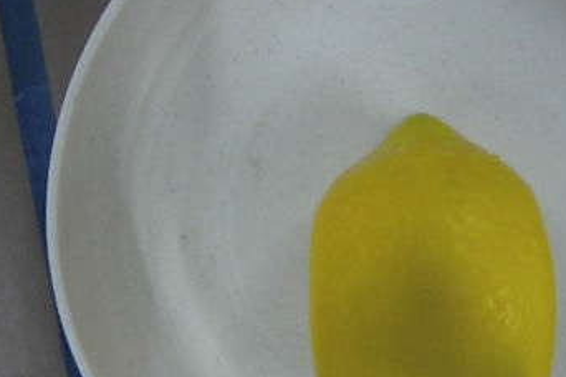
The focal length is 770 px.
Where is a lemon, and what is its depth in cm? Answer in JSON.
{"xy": [432, 286], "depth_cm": 16.3}
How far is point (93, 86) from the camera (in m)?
0.187
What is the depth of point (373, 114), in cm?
21.3
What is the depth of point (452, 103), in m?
0.213
